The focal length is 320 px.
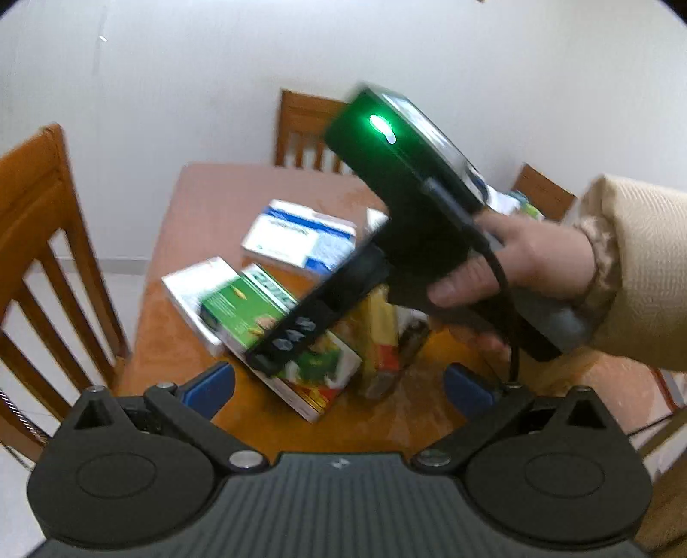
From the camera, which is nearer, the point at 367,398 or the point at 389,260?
the point at 389,260

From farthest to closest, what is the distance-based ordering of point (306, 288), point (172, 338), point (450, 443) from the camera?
point (306, 288) → point (172, 338) → point (450, 443)

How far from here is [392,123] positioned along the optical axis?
0.119 metres

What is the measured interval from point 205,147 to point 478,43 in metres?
1.274

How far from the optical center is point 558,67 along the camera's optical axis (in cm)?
112.8

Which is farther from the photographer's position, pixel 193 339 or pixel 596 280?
pixel 193 339

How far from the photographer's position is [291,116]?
3.327 ft

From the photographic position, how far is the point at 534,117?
52.23 inches

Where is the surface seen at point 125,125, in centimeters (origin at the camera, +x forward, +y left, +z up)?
(88.4, 80.8, 61.6)

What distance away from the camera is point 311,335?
153 millimetres

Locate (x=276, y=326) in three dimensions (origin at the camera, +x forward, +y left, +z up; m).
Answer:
(0.152, 0.031, -0.018)

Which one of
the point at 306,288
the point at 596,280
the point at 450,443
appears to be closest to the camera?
the point at 450,443

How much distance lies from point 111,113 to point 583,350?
1.460 m

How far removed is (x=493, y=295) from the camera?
160mm

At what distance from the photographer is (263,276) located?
0.911ft

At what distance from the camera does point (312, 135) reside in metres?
1.118

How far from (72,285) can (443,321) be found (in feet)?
5.197

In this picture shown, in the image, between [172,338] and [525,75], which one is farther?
[525,75]

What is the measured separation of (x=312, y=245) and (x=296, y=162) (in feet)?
2.899

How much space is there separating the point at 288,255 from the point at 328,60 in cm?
102.1

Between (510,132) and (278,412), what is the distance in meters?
1.736

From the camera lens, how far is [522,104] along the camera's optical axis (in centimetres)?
126.7

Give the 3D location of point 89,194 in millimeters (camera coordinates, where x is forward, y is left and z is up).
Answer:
(989, 1044, 396)
